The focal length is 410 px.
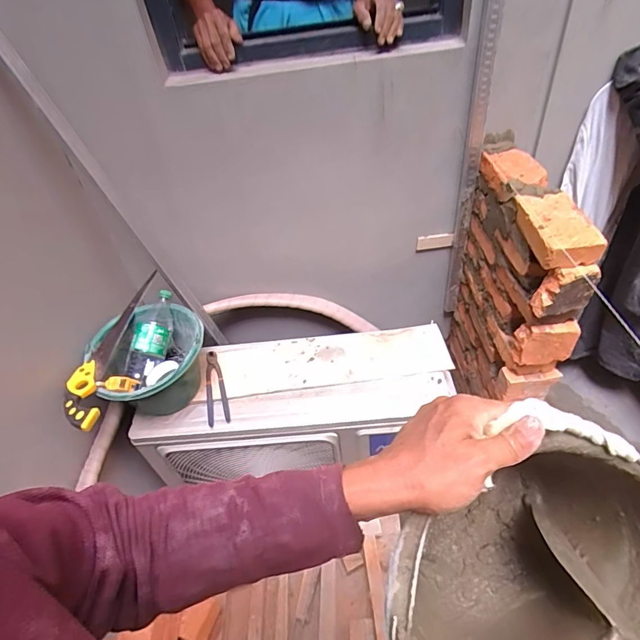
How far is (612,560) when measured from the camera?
377 mm

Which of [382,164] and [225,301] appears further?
[225,301]

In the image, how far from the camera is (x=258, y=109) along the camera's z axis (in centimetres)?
93.8

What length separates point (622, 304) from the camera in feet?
3.790

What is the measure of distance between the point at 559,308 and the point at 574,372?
84.3cm

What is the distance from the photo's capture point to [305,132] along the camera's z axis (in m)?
0.966

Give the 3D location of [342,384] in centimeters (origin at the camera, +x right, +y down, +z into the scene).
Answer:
(5.7, 16.2, 104.3)

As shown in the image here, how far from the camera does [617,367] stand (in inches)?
51.08

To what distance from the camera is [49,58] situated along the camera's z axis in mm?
710

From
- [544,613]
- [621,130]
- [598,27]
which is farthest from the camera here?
[621,130]

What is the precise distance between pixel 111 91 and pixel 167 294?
427mm

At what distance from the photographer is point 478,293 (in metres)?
1.110

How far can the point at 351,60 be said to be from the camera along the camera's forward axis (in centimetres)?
91.7

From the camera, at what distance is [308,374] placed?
1.064m

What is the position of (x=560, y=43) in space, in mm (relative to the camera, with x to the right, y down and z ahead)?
(514, -591, 885)

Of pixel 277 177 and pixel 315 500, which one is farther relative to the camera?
pixel 277 177

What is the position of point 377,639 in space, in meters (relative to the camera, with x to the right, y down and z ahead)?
(0.149, 0.822, 1.068)

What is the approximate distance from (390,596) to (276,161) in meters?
0.970

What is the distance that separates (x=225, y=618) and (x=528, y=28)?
5.290 ft

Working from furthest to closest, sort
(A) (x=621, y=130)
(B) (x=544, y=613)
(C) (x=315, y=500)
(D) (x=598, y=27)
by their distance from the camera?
(A) (x=621, y=130)
(D) (x=598, y=27)
(B) (x=544, y=613)
(C) (x=315, y=500)

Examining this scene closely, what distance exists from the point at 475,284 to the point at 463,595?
846 millimetres

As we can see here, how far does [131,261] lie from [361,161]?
0.630 meters

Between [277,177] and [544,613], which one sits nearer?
[544,613]
